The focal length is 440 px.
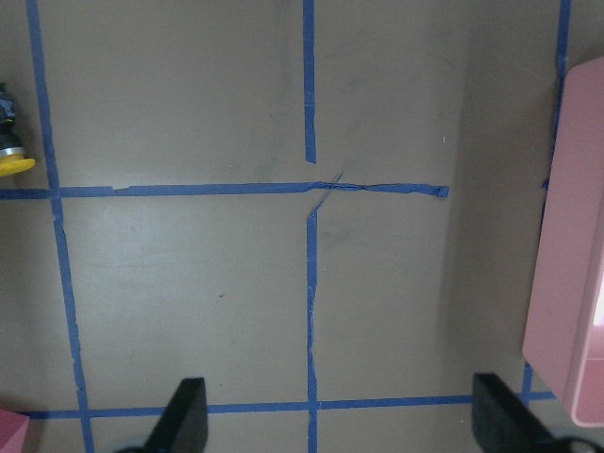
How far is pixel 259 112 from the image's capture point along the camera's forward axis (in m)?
0.403

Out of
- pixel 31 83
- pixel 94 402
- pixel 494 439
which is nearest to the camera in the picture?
pixel 494 439

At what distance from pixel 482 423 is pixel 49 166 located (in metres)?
0.414

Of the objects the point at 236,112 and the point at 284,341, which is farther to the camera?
the point at 284,341

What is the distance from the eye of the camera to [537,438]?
0.109m

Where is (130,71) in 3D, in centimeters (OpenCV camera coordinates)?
(-15.4, -14.0, 39.1)

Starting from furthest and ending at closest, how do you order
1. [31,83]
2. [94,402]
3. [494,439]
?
[94,402] → [31,83] → [494,439]

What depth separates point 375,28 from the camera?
39.1cm

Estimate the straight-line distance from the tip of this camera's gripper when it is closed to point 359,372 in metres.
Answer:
0.319

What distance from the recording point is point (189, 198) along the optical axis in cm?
41.6

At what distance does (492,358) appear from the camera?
1.525 ft

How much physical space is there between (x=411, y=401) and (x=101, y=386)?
328 mm

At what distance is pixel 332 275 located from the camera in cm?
43.8

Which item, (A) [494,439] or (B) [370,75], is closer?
(A) [494,439]

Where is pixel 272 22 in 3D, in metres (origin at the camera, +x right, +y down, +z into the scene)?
(-0.027, -0.182, 0.387)

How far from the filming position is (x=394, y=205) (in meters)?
0.426

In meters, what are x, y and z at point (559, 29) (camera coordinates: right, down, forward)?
(0.234, -0.182, 0.398)

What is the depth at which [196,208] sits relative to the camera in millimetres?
419

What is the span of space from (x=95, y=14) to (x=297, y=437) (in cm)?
45.9

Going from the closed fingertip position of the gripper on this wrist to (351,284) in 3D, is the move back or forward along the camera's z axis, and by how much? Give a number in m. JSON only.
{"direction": "forward", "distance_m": 0.281}

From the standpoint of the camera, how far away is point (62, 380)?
0.451 meters

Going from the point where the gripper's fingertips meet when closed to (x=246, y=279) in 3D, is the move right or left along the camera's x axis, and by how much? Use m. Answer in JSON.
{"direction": "left", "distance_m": 0.068}

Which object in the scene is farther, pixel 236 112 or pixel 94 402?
pixel 94 402

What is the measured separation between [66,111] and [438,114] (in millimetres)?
341

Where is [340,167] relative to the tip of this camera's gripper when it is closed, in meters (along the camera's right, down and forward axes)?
(0.023, -0.115, 0.256)

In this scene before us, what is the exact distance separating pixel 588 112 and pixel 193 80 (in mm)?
344

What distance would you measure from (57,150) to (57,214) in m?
0.060
